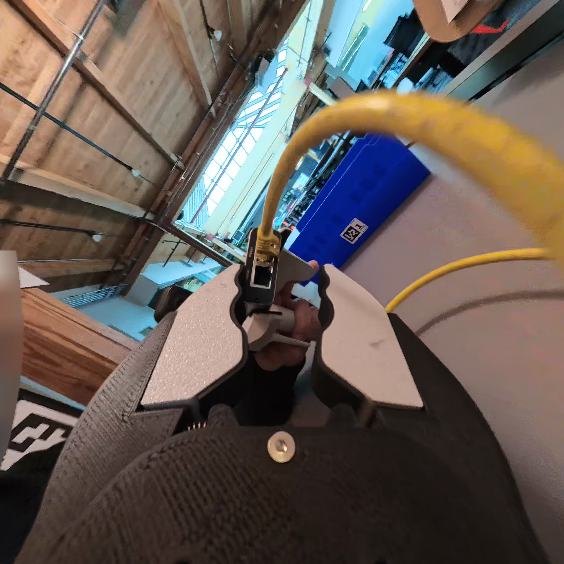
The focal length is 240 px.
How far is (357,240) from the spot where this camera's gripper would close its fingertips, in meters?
0.315

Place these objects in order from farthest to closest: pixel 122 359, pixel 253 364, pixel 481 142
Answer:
pixel 122 359 → pixel 253 364 → pixel 481 142

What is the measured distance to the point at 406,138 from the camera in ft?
0.139

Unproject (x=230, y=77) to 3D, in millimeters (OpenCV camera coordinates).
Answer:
(-1032, -4089, 4736)

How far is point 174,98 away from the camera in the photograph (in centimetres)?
395.5

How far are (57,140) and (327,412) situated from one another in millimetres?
3978

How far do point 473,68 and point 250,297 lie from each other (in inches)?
24.38

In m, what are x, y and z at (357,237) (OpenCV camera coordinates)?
(0.134, -0.078, 0.419)

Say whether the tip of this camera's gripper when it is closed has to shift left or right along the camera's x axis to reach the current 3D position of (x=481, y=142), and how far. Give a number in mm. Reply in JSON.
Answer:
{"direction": "right", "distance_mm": 28}

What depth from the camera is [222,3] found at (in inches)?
145.55

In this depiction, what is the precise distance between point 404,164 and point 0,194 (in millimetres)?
3874

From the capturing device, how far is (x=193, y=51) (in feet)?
10.918

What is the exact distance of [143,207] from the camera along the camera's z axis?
4975 millimetres

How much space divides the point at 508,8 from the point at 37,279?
4419 mm

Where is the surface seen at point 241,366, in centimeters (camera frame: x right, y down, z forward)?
(-1.2, 2.6, 7.1)

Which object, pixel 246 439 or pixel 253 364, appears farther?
pixel 253 364

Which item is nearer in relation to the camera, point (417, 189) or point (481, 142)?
point (481, 142)

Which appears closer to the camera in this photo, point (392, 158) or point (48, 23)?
point (392, 158)

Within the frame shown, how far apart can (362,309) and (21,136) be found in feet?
12.363

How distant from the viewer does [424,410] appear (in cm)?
6.1

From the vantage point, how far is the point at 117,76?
2880 millimetres

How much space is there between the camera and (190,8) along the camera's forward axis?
3.239m

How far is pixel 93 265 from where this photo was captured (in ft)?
14.023

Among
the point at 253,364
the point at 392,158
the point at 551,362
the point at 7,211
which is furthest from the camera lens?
the point at 7,211

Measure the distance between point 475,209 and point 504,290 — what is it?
0.347 ft

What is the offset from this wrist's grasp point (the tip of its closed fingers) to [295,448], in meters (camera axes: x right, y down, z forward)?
(0.003, 0.043, -0.094)

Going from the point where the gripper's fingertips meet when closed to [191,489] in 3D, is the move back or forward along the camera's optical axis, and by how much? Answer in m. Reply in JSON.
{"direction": "back", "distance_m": 0.100}
